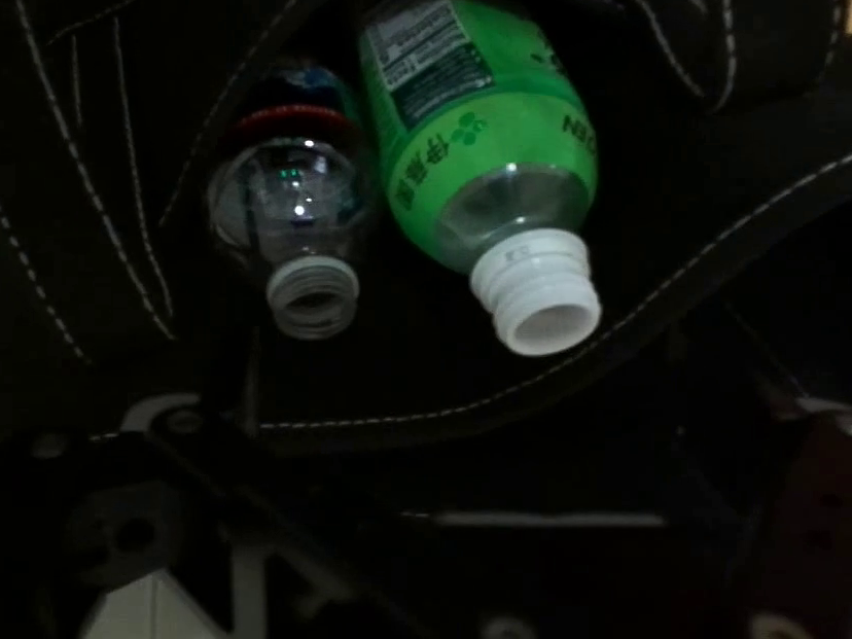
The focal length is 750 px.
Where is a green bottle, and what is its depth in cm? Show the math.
Pixel: (489, 115)
Opposite edges: (384, 186), (597, 147)
Size in the image = √((597 - 384)² + (186 - 147)²) = 217 px
Actual size ≈ 6.1 cm
Depth = focal length · actual size / size in the image = 750 · 6.1 / 217 = 21.1 cm
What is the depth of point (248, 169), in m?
0.254
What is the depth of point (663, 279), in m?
0.206
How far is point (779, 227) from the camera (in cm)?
18.9
